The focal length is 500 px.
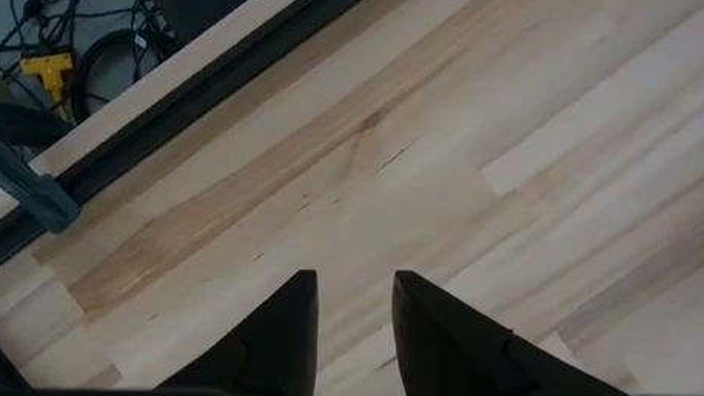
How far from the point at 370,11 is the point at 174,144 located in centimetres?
15.2

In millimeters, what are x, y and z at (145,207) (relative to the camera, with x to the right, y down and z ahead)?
(-134, 6, 315)

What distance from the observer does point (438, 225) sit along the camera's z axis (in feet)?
1.097

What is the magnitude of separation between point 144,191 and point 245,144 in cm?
7.3

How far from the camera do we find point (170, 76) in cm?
30.7

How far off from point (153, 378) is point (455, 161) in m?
0.247

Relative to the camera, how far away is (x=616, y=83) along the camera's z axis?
34.0cm

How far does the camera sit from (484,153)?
0.335 meters

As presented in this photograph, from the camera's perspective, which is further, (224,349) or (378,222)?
(378,222)

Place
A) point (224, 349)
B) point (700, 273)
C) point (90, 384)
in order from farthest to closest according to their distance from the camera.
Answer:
point (700, 273) > point (90, 384) > point (224, 349)

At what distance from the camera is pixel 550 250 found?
1.121ft

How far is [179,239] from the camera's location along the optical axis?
31.9cm

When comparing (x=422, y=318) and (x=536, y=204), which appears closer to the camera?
(x=422, y=318)

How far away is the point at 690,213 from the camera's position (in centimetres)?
34.9

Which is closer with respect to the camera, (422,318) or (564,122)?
(422,318)

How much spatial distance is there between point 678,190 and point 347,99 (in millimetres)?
230

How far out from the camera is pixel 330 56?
1.058ft

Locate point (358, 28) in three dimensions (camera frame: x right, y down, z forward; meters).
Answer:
(0.003, -0.108, 0.323)

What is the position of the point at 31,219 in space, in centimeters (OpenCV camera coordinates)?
(-20.0, 1.3, 29.6)

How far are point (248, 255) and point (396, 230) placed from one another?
9.9 cm

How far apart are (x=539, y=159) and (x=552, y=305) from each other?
0.099 m

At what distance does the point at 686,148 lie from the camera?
1.137 feet

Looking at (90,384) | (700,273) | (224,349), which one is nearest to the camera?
(224,349)
